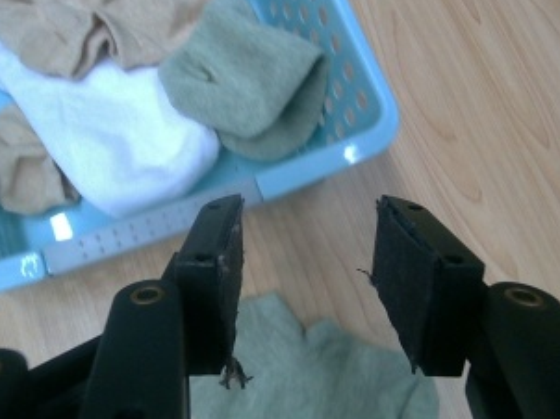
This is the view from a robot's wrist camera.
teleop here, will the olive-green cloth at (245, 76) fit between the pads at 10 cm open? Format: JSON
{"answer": true}

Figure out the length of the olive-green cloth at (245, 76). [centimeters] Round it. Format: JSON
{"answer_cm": 9}

